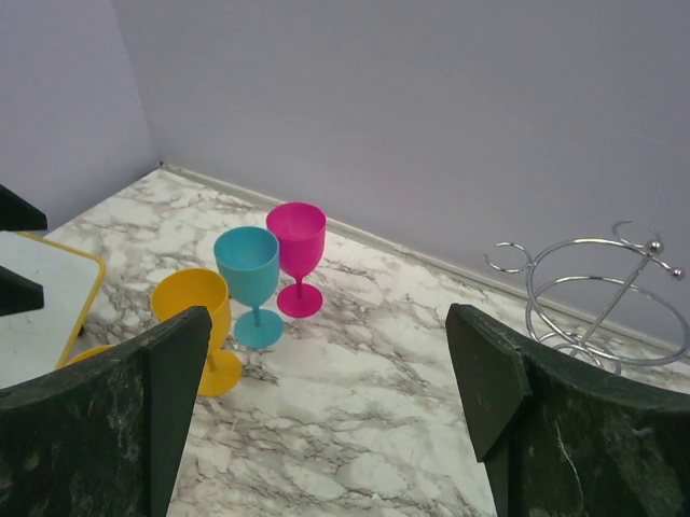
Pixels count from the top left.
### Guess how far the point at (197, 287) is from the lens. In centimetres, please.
51.2 cm

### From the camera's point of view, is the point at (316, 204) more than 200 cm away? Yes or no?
No

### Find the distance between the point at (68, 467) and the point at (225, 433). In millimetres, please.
500 mm

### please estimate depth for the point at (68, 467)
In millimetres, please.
72 mm

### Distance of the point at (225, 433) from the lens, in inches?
20.7 in

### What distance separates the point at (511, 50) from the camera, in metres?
0.538 m

